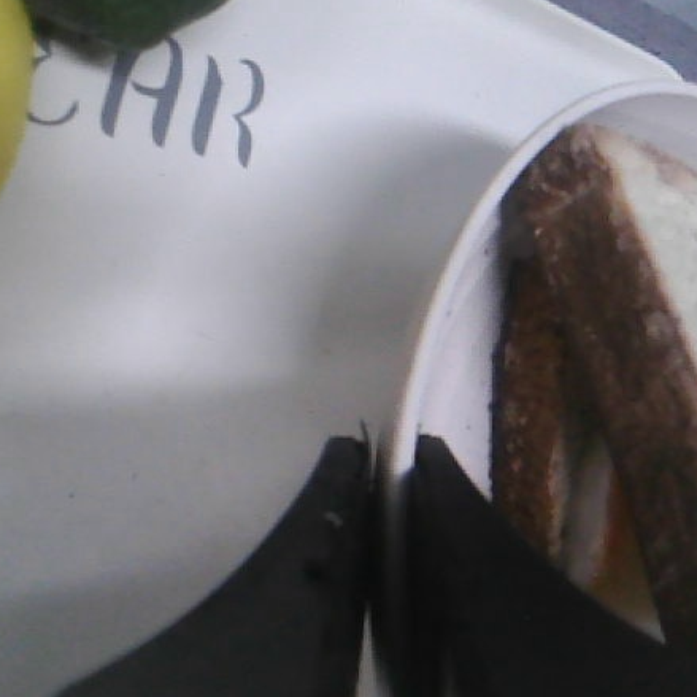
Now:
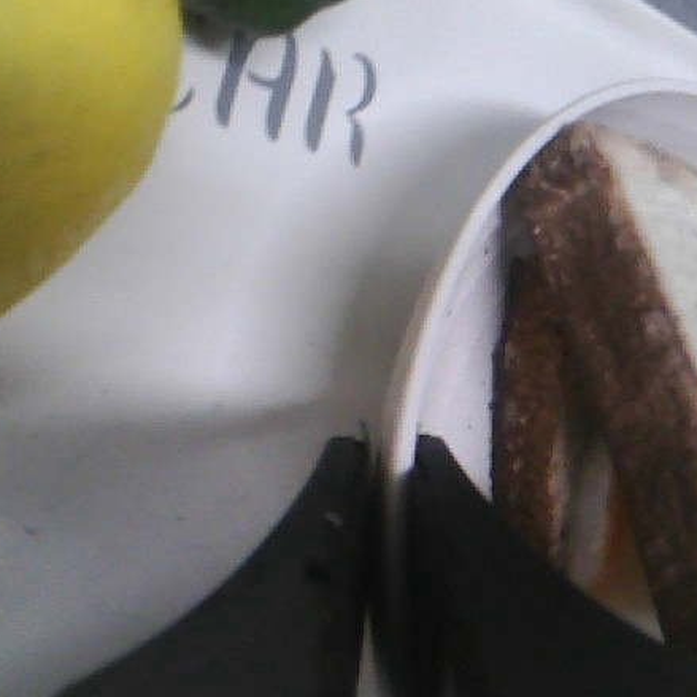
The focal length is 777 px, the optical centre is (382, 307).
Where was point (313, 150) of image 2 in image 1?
[201, 152]
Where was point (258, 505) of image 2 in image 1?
[155, 481]
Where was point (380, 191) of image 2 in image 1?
[270, 187]
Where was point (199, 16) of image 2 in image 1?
[82, 35]
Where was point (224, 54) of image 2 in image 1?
[109, 68]
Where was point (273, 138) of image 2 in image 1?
[160, 144]
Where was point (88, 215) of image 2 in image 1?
out of view
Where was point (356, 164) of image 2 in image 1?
[245, 164]
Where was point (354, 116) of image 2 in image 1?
[242, 119]
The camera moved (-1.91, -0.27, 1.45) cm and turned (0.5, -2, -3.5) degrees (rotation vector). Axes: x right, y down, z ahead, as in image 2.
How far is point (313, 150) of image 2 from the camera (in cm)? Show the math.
Same point in image 1: (201, 152)
Lens distortion: small
Without the rotation = (201, 152) rotated by (-0.5, 2, 3.5) degrees = (239, 150)
Parallax in x = 239 - 313 = -74 px
Pixels from centre = 239 - 382 = -143 px
Depth = (focal length × move right - pixels from centre × move ahead) / parallax = (777 × (-1.91) - (-143) × 1.45) / (-74) = (-1484.07 - (-207.35)) / (-74) = -1276.72 / (-74) = 17.3 cm
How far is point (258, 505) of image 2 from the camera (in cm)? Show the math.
Same point in image 1: (155, 481)
Lens distortion: small
Without the rotation = (155, 481) rotated by (-0.5, 2, 3.5) degrees = (173, 473)
Parallax in x = 173 - 258 = -85 px
Pixels from centre = 173 - 382 = -209 px
Depth = (focal length × move right - pixels from centre × move ahead) / parallax = (777 × (-1.91) - (-209) × 1.45) / (-85) = (-1484.07 - (-303.05)) / (-85) = -1181.02 / (-85) = 13.9 cm
